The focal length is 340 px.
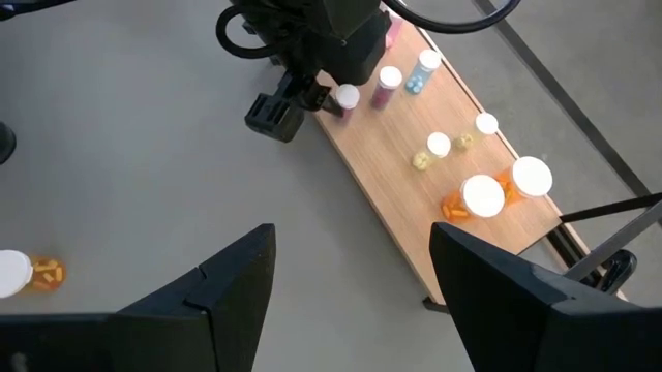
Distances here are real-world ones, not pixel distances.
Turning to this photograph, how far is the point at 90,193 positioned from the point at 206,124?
0.17 m

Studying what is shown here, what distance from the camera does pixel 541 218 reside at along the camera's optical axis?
1.366ft

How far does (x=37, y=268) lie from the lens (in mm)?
375

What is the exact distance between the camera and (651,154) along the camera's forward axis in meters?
1.47

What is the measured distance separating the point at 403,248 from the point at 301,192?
0.15m

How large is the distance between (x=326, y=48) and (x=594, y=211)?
341 mm

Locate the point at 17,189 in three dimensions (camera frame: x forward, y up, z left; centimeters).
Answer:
(41.3, -0.5, 38.6)

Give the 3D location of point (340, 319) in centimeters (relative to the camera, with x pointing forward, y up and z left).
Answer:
(40.5, -16.2, -1.5)

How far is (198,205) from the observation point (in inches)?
16.85

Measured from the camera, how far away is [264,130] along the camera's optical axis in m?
0.30

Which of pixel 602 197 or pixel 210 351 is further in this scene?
pixel 602 197

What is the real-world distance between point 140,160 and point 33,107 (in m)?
0.16

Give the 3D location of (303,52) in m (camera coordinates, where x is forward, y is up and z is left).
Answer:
(0.291, 0.115, 0.021)

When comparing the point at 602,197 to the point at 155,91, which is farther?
the point at 602,197

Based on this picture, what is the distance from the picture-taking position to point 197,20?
505mm

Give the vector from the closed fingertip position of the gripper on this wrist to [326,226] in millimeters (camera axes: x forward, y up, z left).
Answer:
(326, -34, 13)

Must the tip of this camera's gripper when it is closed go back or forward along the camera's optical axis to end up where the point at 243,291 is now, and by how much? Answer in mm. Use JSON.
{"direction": "back", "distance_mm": 33}

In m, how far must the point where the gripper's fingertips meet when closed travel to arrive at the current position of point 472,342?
0.04

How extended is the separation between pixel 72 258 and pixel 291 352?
0.28 meters

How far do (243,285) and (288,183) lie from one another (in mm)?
373

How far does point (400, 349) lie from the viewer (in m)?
0.40

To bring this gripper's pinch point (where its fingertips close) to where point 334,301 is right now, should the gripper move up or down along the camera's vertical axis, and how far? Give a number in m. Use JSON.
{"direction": "down", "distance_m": 0.122}

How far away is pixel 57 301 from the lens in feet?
1.26

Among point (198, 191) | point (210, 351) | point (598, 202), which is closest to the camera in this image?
point (210, 351)

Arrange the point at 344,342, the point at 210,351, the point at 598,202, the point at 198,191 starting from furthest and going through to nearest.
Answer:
the point at 598,202, the point at 198,191, the point at 344,342, the point at 210,351

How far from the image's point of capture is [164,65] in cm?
47.8

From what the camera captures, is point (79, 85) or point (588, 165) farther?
point (588, 165)
